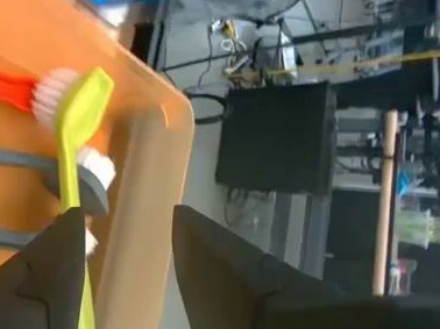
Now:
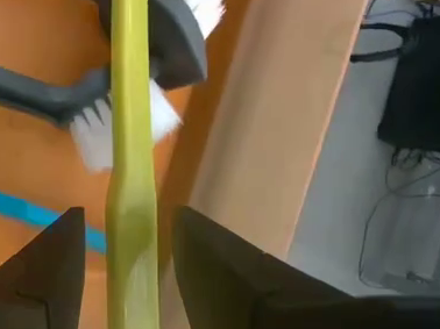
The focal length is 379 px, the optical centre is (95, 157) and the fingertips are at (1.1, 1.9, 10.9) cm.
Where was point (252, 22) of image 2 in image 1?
[128, 172]
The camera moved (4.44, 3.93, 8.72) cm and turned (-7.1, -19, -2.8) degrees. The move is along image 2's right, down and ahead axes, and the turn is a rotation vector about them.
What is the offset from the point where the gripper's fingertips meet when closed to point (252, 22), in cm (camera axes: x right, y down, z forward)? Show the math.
In image 1: (128, 172)
Lens distortion: small
Without the rotation = (128, 172) rotated by (7.1, 19, 2.8) degrees = (264, 129)
Shift in y = 129 - 22 = 107 px
Pixels from centre = 129 - 157 = -28 px
Depth = (focal length * move down - pixels from centre * move ahead) / shift = (379 * 3.93 - (-28) * 8.72) / 107 = (1489.47 - (-244.16)) / 107 = 1733.63 / 107 = 16.2 cm
Right of the camera = (x - centre x) * depth / focal length = (252 - 95) * 16.2 / 379 = 6.7 cm
Down from the camera = (y - centre y) * depth / focal length = (22 - 157) * 16.2 / 379 = -5.8 cm
From the fingertips = (right, down, depth) - fingertips = (6.7, -5.8, 16.2) - (1.1, 1.9, 10.9) = (5.6, -7.7, 5.3) cm
Between the fingers? no
